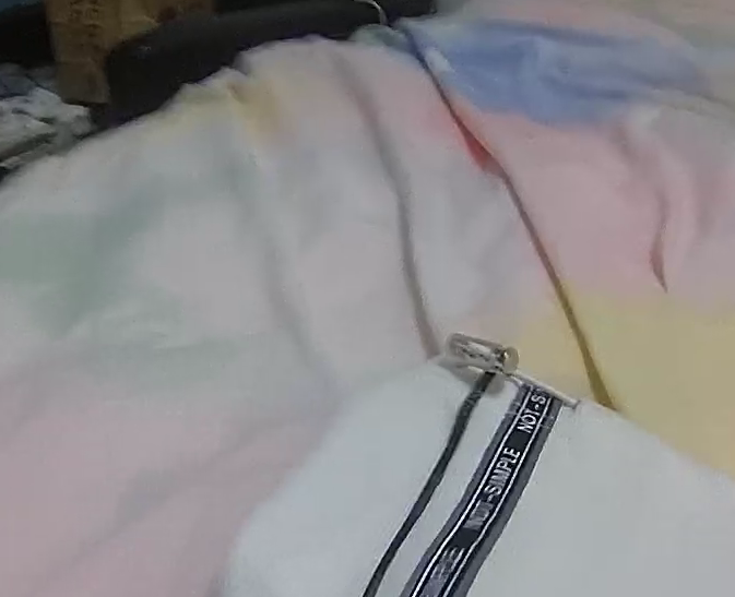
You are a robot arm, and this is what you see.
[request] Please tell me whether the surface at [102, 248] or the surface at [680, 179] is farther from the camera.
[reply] surface at [680, 179]
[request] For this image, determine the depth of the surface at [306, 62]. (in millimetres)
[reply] 627
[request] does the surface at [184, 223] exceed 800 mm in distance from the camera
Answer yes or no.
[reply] no
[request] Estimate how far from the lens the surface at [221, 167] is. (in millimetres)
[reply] 456
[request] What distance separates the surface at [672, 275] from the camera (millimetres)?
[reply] 393
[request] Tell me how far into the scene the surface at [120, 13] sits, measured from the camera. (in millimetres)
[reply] 1334
